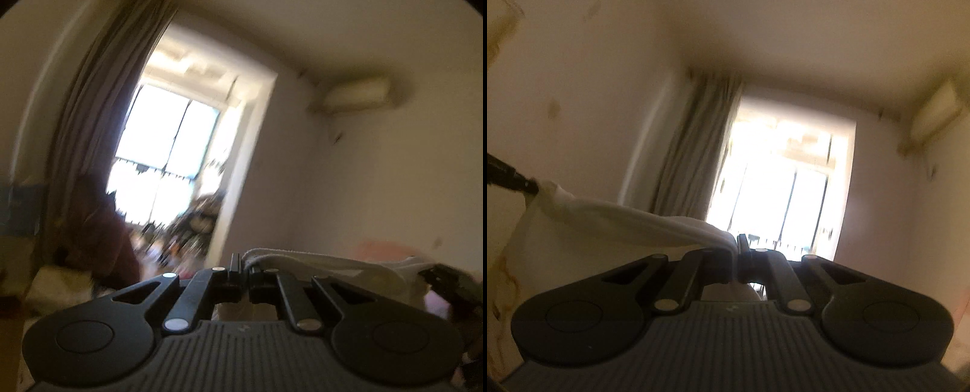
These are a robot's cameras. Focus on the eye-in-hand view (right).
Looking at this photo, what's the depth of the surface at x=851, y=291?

6.1 cm or so.

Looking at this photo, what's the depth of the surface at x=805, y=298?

6.1 cm or so.

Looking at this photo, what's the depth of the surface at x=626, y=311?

5.2 cm or so.

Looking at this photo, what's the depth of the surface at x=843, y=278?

7.5 cm or so.

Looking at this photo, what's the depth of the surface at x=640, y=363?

3.7 cm or so.

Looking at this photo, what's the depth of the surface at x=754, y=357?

4.2 cm or so.

